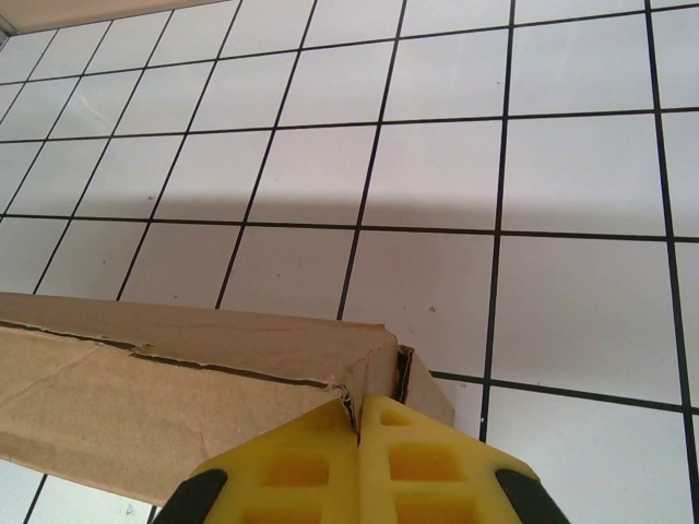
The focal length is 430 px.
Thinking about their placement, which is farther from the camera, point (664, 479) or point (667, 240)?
point (667, 240)

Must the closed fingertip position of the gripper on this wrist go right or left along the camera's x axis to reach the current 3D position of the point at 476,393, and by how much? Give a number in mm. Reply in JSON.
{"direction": "right", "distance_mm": 73}

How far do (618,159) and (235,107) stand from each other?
0.333 meters

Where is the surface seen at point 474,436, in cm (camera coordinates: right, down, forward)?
(7.2, 9.7, 24.5)

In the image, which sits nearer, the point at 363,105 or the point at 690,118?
the point at 690,118

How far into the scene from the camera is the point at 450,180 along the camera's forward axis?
0.319 m

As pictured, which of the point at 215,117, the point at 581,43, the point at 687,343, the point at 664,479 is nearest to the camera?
the point at 664,479

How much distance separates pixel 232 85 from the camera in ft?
1.437

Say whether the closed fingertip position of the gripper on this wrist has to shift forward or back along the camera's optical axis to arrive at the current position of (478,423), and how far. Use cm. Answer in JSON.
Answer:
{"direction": "forward", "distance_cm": 15.4}

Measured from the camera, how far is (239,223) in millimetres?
359

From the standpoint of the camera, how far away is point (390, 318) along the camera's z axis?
0.288m

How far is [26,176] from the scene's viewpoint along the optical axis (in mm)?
474

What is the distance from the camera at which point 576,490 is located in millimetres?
221

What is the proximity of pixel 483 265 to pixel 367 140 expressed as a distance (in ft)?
0.481

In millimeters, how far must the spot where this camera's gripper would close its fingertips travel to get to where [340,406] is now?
9

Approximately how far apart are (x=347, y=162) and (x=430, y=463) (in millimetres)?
307

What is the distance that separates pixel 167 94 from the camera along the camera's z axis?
0.463 metres

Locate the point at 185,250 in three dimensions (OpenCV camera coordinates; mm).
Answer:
(-139, -14, 364)

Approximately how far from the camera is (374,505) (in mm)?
55

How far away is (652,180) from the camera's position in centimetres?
27.6

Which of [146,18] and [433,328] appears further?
[146,18]

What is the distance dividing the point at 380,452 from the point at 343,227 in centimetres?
26.7

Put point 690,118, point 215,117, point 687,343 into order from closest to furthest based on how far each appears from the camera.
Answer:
1. point 687,343
2. point 690,118
3. point 215,117

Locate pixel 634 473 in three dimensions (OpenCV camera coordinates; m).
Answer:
(0.145, 0.105, 0.217)

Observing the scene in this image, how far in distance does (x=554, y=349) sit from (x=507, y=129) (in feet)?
0.553

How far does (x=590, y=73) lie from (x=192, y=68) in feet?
1.278

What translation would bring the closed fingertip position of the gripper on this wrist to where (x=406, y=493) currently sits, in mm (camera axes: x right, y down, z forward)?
(6, -4, -35)
